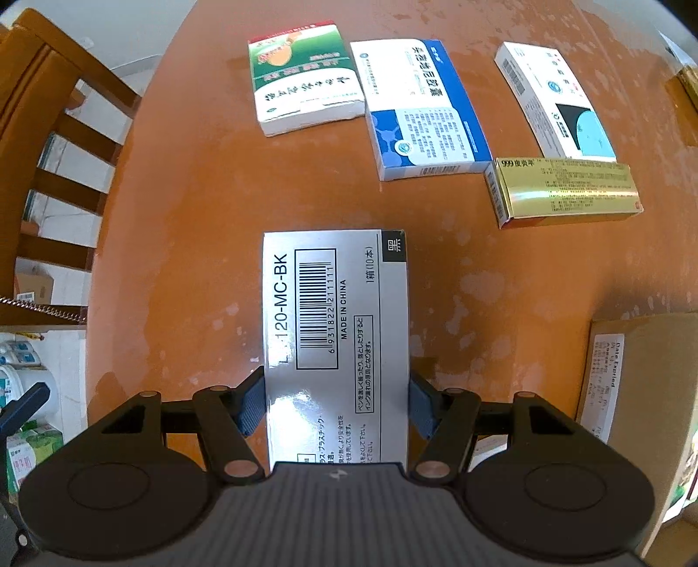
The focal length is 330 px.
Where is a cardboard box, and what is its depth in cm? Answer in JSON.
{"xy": [333, 288], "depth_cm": 11.9}
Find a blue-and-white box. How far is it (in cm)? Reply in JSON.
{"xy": [425, 128], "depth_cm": 17.9}
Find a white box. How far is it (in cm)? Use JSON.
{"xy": [558, 111], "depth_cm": 16.9}
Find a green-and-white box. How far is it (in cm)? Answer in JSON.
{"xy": [304, 75], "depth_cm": 18.8}
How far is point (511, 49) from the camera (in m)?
0.177
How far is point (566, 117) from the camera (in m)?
0.168
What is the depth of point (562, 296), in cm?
18.1
